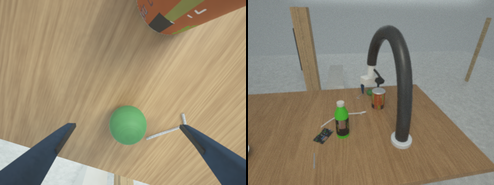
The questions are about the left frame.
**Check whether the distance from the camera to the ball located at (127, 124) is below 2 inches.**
No.

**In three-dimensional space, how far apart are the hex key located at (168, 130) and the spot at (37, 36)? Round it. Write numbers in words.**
Eight inches.

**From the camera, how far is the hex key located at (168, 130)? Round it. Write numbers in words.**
Six inches.

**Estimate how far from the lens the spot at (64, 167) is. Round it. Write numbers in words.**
Fifty-two inches.

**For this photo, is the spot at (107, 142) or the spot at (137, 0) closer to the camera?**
The spot at (137, 0).

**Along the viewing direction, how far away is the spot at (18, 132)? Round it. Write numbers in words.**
Five inches.

